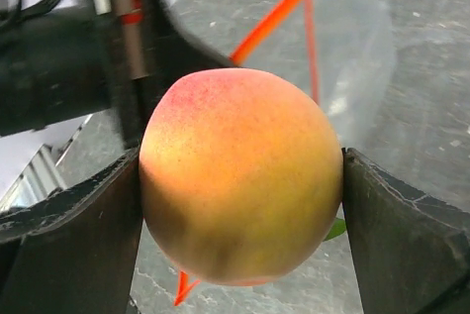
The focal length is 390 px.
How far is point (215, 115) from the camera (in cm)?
11.5
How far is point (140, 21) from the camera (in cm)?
17.7
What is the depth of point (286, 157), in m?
0.114
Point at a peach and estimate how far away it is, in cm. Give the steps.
Location: (241, 153)
Edges: (240, 68), (240, 284)
Size in the image = 284 - 68 = 216 px
True size ≈ 6.8 cm
Distance from the camera = focal length × true size / size in the image = 390 × 6.8 / 216 = 12.3 cm
